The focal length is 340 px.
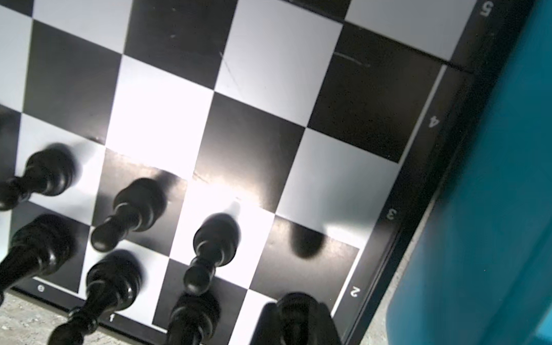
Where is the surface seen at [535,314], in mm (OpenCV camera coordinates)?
(53, 27, 72)

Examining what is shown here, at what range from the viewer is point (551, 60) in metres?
0.080

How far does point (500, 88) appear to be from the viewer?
0.098 meters

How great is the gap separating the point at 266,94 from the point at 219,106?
0.016 m

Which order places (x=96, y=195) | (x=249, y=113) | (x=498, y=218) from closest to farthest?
(x=498, y=218), (x=249, y=113), (x=96, y=195)

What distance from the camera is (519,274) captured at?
0.076 metres

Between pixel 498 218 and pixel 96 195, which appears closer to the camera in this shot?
pixel 498 218

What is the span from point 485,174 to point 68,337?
0.435ft

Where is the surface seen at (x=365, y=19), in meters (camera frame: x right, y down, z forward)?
(0.026, -0.042, 0.095)

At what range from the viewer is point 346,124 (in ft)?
0.352

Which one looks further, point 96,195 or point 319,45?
point 96,195

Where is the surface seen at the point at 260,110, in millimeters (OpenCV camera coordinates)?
(-4, -19, 110)

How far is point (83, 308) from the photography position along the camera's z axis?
0.408 ft

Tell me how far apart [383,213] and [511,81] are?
5.4 centimetres

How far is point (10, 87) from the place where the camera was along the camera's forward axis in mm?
121

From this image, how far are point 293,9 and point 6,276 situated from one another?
123mm

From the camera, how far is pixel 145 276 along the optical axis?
14.1 cm

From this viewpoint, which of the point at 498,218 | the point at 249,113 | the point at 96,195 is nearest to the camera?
the point at 498,218

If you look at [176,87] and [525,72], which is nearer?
[525,72]

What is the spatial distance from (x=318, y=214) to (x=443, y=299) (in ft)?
0.142

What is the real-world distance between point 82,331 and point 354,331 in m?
0.092

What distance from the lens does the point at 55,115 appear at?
12.2 cm

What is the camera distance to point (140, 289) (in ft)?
0.472
